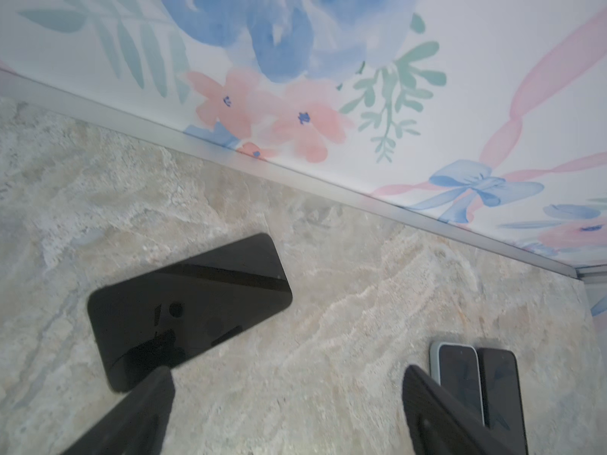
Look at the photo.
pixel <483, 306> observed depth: 38.2 cm
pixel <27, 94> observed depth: 18.4 cm
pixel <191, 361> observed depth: 19.3 cm
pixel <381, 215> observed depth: 32.8 cm
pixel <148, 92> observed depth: 20.8 cm
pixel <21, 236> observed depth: 16.1 cm
